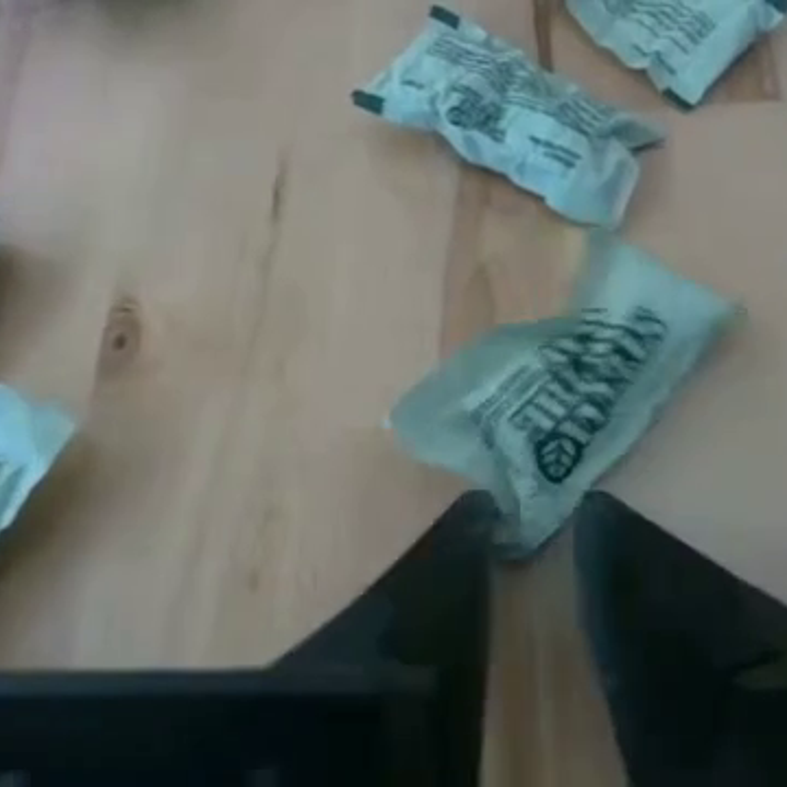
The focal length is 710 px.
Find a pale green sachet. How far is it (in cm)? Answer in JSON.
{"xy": [464, 88], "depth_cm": 13.0}
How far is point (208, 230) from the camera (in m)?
0.14
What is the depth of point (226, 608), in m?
0.11
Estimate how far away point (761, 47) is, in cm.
14.0
